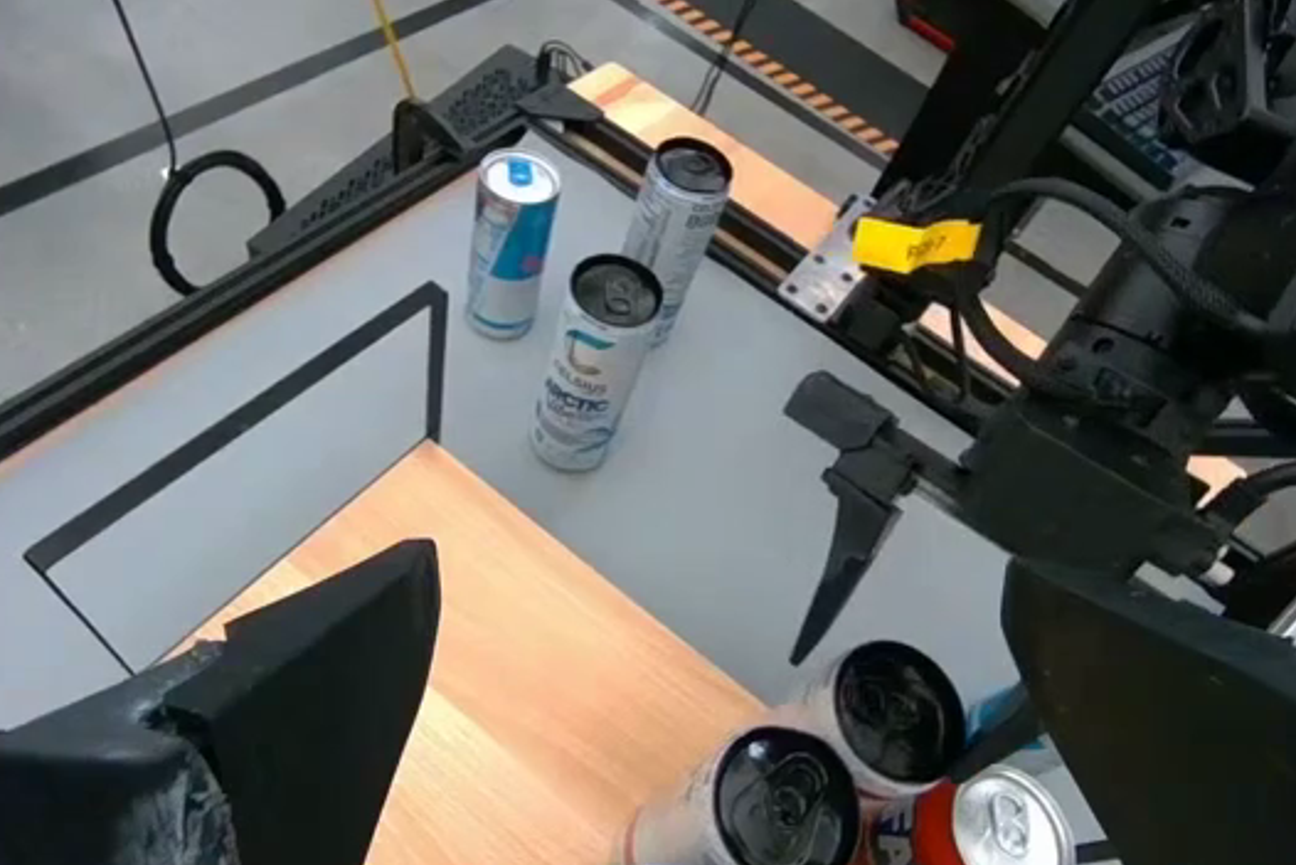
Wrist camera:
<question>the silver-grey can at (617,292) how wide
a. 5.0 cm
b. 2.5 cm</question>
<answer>a. 5.0 cm</answer>
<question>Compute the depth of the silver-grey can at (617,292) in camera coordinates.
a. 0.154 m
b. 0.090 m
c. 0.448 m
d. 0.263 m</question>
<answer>c. 0.448 m</answer>
